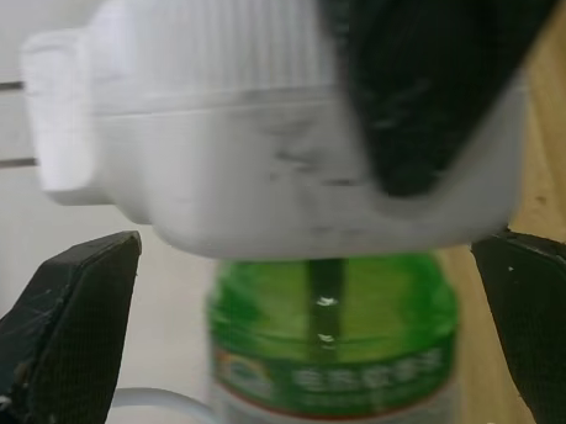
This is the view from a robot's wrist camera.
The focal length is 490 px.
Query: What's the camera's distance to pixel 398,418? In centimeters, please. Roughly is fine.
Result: 8 centimeters
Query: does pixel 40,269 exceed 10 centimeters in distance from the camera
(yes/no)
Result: No
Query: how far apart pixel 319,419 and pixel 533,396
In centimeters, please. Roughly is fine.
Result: 4 centimeters
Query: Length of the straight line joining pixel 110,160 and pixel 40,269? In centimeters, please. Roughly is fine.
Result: 2 centimeters
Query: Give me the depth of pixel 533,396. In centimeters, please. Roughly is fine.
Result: 8 centimeters
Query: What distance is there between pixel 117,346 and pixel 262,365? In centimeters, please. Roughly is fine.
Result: 3 centimeters
